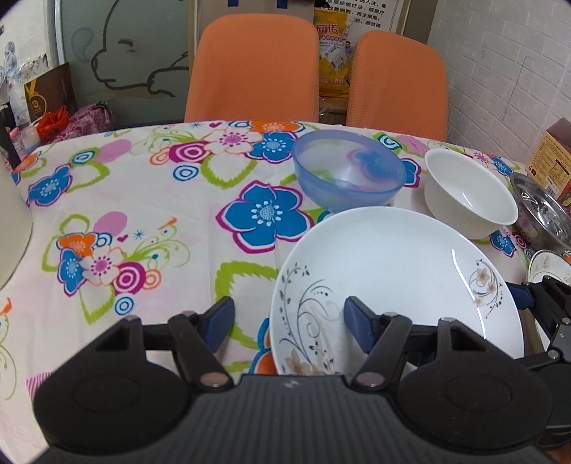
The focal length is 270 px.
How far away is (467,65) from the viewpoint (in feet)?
2.32

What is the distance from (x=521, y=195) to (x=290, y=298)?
32.6cm

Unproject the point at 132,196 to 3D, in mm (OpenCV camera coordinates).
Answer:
(-156, -39, 218)

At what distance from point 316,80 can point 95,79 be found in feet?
3.92

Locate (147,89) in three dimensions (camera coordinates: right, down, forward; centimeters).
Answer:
(-74.5, -74.9, 103.6)

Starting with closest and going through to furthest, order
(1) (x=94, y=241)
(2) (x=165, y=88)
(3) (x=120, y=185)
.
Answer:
(1) (x=94, y=241) → (3) (x=120, y=185) → (2) (x=165, y=88)

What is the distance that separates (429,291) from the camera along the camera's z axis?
0.18 metres

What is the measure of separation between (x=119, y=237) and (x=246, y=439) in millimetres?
203

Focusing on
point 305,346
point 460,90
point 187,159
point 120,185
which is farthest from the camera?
point 460,90

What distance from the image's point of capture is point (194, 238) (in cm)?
19.5

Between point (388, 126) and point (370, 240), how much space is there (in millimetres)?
712

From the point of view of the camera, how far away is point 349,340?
0.499ft

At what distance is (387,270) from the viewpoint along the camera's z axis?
0.610 feet

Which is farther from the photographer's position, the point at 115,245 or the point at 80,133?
the point at 80,133

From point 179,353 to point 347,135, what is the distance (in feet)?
0.79

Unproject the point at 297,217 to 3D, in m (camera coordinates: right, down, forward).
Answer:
(0.002, -0.016, 0.222)

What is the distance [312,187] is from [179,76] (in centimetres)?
125.4

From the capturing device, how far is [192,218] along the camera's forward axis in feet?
0.68

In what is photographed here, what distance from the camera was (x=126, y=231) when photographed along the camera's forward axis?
191 mm

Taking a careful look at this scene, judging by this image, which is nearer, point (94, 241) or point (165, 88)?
point (94, 241)

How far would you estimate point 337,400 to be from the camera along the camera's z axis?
52 mm

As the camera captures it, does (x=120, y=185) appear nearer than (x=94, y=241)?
No

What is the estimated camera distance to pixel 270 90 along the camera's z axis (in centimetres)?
64.7
